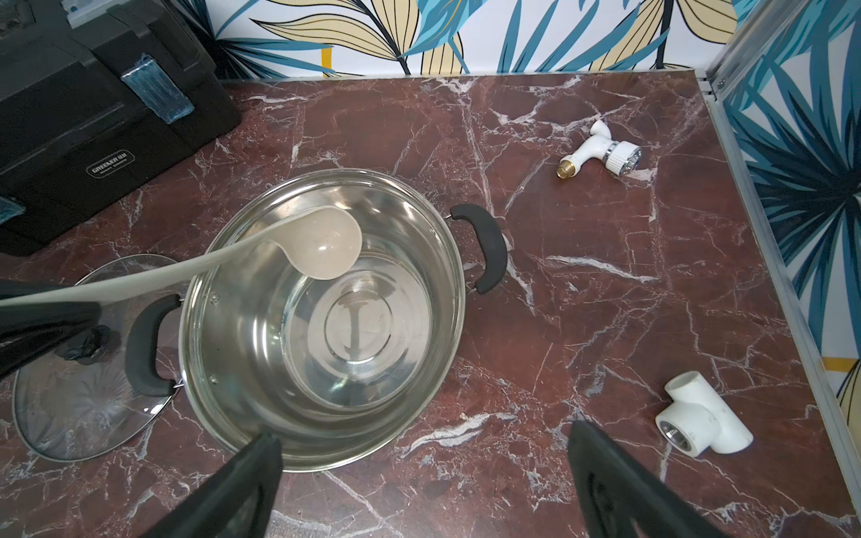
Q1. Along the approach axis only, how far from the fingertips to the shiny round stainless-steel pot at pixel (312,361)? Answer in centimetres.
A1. approx. 21.6 cm

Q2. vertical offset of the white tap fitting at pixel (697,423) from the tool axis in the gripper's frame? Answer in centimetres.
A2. down: 15.9 cm

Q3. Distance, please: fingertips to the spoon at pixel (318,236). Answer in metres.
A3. approx. 0.269 m

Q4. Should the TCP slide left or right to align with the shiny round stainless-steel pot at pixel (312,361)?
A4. left

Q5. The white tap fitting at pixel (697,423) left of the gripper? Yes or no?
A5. no

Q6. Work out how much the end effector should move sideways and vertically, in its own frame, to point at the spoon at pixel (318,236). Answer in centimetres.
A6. left: 11.5 cm; down: 3.2 cm

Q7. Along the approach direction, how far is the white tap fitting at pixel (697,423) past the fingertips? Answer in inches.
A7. approx. 5.0 in

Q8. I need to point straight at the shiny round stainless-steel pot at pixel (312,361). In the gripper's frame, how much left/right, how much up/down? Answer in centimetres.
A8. left: 13.6 cm; down: 17.4 cm

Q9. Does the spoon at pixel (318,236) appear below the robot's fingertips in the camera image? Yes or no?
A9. no

